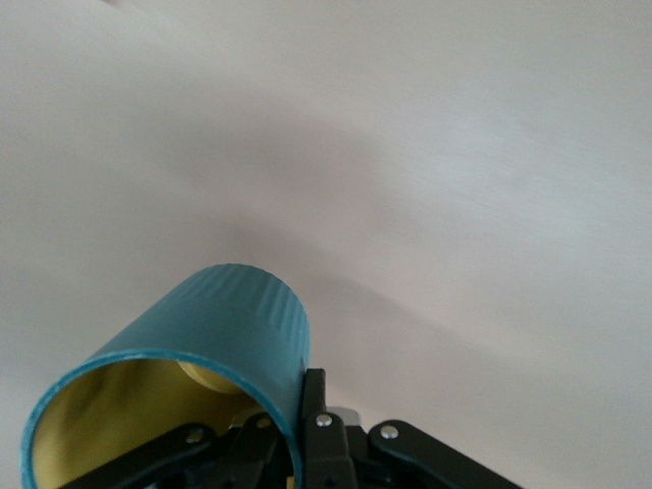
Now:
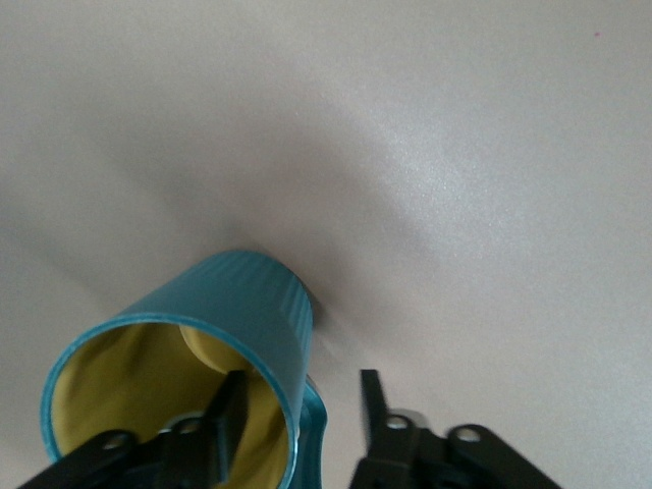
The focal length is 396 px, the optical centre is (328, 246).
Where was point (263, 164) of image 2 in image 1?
[543, 380]
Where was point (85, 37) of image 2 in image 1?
[406, 338]
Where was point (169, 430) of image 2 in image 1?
on the gripper
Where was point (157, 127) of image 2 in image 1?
[465, 377]
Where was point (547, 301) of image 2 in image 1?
out of view
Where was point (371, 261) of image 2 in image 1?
[636, 421]
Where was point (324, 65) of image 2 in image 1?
[575, 312]
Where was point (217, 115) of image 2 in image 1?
[505, 360]
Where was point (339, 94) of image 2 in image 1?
[590, 326]
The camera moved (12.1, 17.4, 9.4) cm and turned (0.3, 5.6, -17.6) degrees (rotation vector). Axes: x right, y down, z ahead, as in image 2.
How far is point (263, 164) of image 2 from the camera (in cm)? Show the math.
Same point in image 1: (543, 380)
Lens distortion: small
Without the rotation = (543, 380) rotated by (-0.3, -5.6, 17.6) degrees = (448, 428)
Disparity in y = 428 − 164 = 264 px
Pixels from centre = 428 − 246 = 182 px
Depth = (focal length × move down − pixels from centre × move ahead) / disparity = (396 × 17.4 − 182 × 9.4) / 264 = (6890.4 − 1710.8) / 264 = 5179.6 / 264 = 19.6 cm
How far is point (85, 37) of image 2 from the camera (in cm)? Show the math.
Same point in image 1: (406, 338)
Lens distortion: small
Without the rotation = (406, 338) rotated by (-0.3, -5.6, 17.6) degrees = (336, 352)
Disparity in y = 352 − 37 = 315 px
Pixels from centre = 352 − 246 = 106 px
Depth = (focal length × move down − pixels from centre × move ahead) / disparity = (396 × 17.4 − 106 × 9.4) / 315 = (6890.4 − 996.4) / 315 = 5894 / 315 = 18.7 cm
